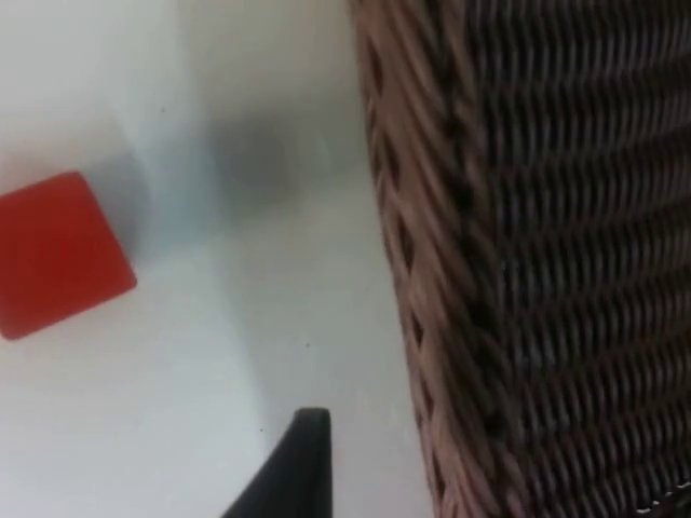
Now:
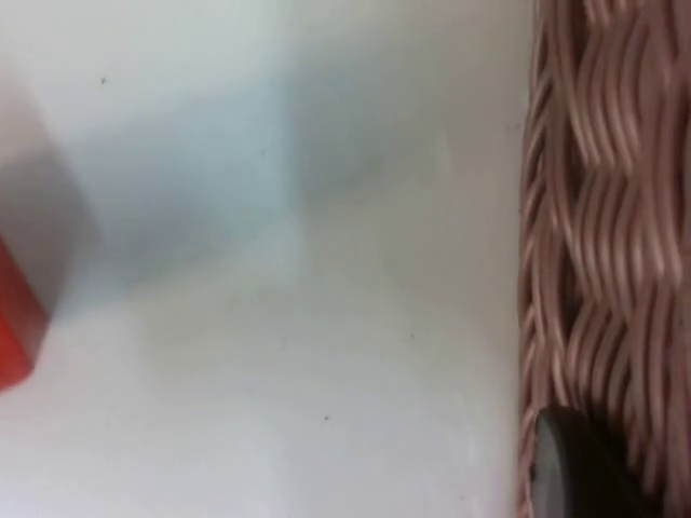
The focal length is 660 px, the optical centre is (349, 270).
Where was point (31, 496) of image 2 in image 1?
[107, 392]
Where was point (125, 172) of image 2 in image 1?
[176, 166]
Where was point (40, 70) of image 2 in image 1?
[122, 96]
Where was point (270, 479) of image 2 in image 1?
[271, 387]
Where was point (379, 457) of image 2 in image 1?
[348, 374]
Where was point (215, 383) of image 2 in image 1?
[234, 316]
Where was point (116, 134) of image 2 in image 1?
[170, 140]
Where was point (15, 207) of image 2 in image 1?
[103, 188]
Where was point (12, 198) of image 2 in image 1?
[101, 181]
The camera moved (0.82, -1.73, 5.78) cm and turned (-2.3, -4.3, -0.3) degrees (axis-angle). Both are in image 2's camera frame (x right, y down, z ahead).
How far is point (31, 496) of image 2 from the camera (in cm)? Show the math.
Match in image 1: (107, 392)
Lens distortion: small
Without the rotation = (107, 392) rotated by (2.3, 4.3, 0.3) degrees = (163, 361)
Shift in y = 361 - 496 = -135 px
Pixels from centre = 361 - 270 = 91 px
Depth = (focal length · move down - pixels from centre · move ahead) / shift = (660 · (-1.73) - 91 · 5.78) / (-135) = (-1141.8 - 525.98) / (-135) = -1667.78 / (-135) = 12.4 cm
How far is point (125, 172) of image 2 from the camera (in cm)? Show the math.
Match in image 1: (176, 166)
Lens distortion: small
Without the rotation = (176, 166) rotated by (2.3, 4.3, 0.3) degrees = (228, 140)
Shift in x = 228 - 125 = 103 px
Pixels from centre = 228 - 349 = -121 px
Depth = (focal length · move right - pixels from centre · move ahead) / shift = (660 · 0.82 - (-121) · 5.78) / 103 = (541.2 - (-699.38)) / 103 = 1240.58 / 103 = 12.0 cm
